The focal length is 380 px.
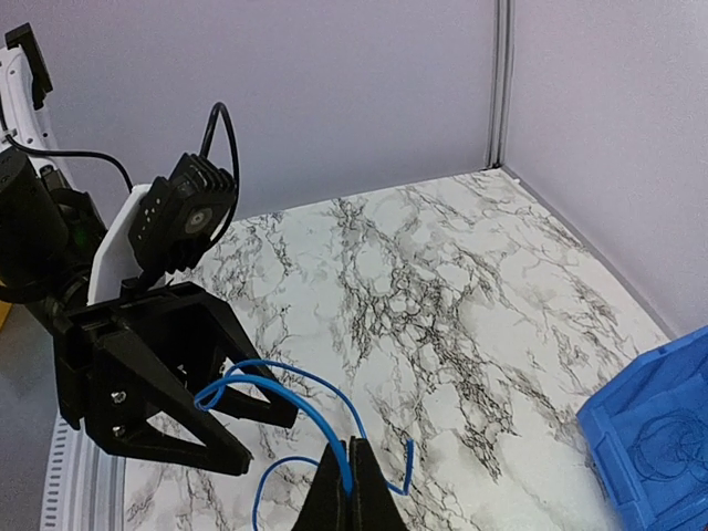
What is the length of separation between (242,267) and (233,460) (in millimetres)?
467

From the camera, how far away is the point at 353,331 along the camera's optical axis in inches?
18.49

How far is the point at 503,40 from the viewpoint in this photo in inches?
24.49

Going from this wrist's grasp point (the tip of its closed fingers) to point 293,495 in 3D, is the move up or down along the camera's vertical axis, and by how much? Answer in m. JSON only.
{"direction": "down", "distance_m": 0.171}

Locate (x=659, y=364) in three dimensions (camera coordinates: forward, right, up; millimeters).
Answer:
(264, 295, -95)

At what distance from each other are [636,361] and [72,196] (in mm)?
484

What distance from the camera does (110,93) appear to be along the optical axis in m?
0.54

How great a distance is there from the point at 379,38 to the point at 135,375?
26.01 inches

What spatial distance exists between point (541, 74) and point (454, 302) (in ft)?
1.49

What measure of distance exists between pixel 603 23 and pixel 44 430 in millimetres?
972

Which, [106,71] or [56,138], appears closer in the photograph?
[106,71]

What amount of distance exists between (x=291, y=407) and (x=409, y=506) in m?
0.21

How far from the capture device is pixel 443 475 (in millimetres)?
320

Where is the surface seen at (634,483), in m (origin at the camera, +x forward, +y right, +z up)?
(0.222, 0.248, -0.189)

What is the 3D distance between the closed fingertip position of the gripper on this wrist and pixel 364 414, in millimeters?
309

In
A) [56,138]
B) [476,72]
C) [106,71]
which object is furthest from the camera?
[476,72]

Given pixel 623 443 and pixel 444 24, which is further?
pixel 444 24

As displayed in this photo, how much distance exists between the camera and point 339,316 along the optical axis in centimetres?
49.0

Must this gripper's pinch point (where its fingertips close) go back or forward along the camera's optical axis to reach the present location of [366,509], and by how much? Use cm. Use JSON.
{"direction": "back", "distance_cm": 3.1}

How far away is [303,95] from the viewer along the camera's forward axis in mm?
639

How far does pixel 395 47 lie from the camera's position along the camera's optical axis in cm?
61.6

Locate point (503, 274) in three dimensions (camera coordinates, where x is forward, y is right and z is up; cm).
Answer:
(51.6, 22.8, -1.7)

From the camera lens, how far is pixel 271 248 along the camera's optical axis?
61.6 centimetres

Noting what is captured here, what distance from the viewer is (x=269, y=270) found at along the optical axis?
57.4 cm

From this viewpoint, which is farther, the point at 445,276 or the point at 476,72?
the point at 476,72

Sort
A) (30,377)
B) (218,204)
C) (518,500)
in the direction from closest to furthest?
(218,204) → (518,500) → (30,377)

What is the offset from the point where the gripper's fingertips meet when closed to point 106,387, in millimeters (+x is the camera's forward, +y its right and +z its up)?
(45, -105, -2)
